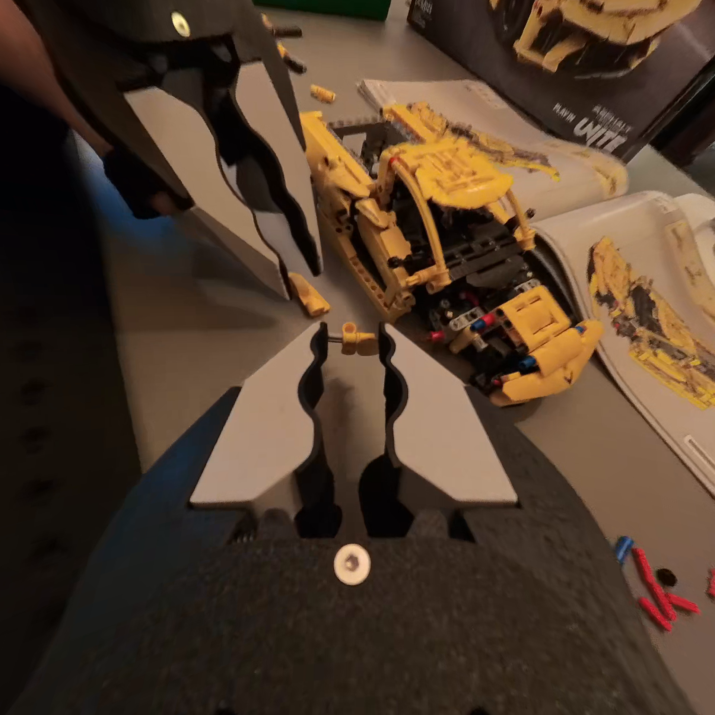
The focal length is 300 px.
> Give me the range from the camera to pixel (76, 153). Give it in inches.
It's 8.4 in away.
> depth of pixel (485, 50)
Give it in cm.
Its depth is about 40.0 cm.
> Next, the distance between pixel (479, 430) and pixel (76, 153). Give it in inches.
Best guess: 12.4 in.
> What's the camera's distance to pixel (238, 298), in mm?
Maybe 190 mm.
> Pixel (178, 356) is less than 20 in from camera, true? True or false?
True.
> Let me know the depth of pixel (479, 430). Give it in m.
0.079 m, roughly.
